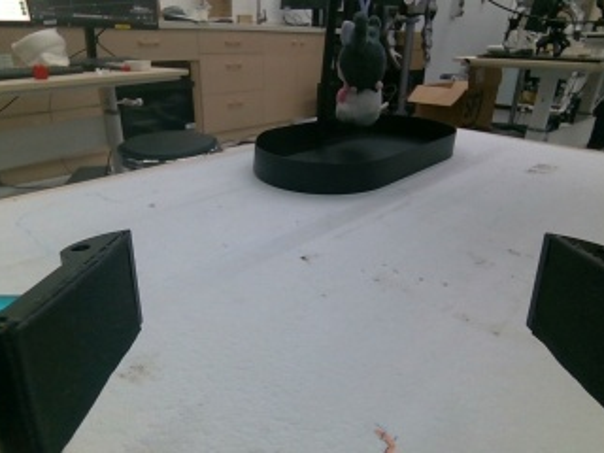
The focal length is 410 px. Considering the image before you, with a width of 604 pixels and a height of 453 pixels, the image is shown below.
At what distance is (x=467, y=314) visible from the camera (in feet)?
0.73

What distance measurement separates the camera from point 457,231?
318 mm

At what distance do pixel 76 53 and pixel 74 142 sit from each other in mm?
422

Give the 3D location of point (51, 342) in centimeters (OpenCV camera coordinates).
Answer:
(-3.8, 1.8, 6.1)

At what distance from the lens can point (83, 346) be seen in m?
0.07

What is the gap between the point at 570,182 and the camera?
1.441 feet

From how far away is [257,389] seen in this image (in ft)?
0.56

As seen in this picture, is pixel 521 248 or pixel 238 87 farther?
pixel 238 87

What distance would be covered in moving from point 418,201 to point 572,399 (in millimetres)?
223

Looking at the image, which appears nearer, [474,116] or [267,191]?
[267,191]

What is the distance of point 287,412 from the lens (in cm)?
16.2

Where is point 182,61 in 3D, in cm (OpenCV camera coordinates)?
(-74.6, -102.6, 251.9)

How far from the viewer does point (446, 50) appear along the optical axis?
10.924ft

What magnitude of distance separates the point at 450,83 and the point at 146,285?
2414 mm

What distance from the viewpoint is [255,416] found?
16.0 cm

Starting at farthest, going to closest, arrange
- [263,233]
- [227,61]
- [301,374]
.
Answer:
1. [227,61]
2. [263,233]
3. [301,374]

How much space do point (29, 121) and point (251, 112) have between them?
1.51m
